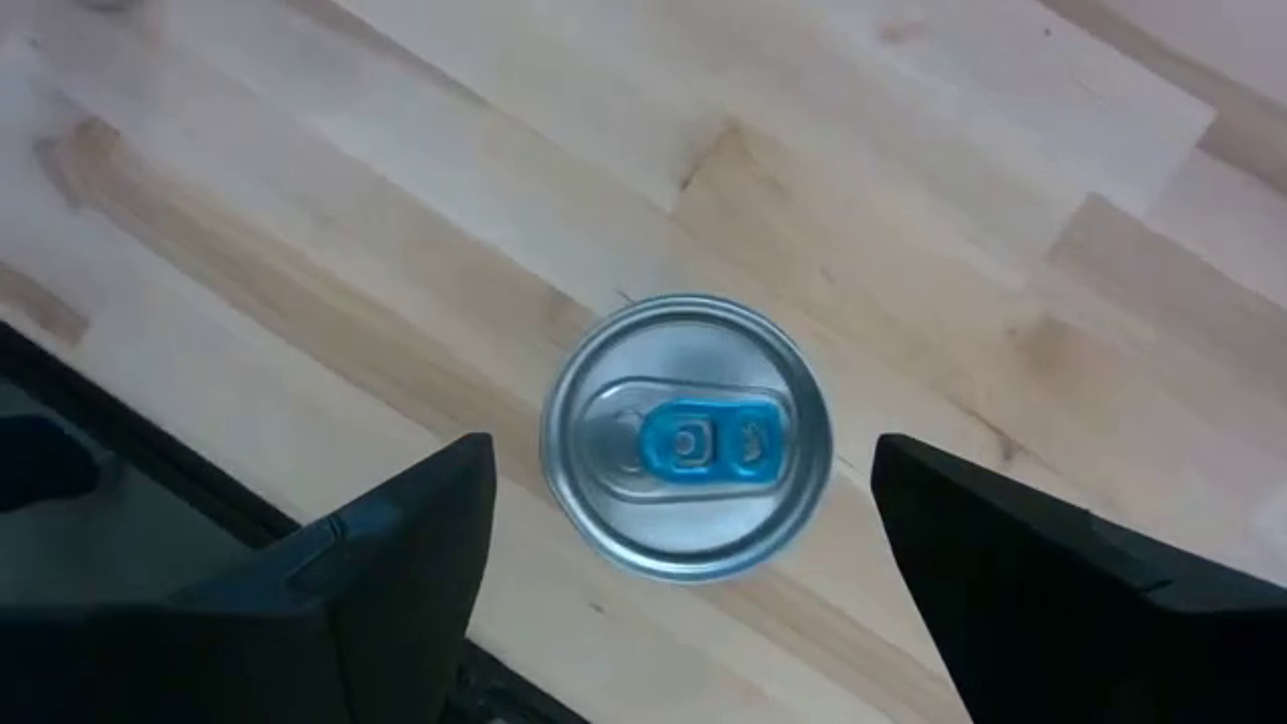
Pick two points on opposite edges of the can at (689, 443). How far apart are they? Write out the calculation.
True size ~ 5.2 cm
Edges: (608, 320), (766, 558)
Size in the image = sqrt((766 - 608)**2 + (558 - 320)**2) = 286 px
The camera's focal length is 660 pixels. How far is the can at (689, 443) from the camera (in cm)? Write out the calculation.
Distance from the camera = focal length * true size / size in the image = 660 * 5.2 / 286 = 12.0 cm
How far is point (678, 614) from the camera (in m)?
0.260
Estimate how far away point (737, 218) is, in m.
0.245
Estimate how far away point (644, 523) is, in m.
0.118
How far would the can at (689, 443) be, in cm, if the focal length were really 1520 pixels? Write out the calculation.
Distance from the camera = focal length * true size / size in the image = 1520 * 5.2 / 286 = 27.6 cm
